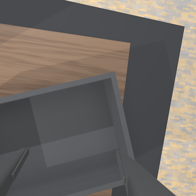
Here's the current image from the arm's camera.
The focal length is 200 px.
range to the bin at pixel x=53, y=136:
0.315 meters.
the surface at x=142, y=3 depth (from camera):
1.270 meters.
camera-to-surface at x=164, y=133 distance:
0.345 meters.
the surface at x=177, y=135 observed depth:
1.332 meters.
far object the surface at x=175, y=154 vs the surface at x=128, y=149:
The surface at x=175, y=154.
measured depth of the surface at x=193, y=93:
1.337 meters.
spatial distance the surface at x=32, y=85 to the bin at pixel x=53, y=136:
0.089 meters.
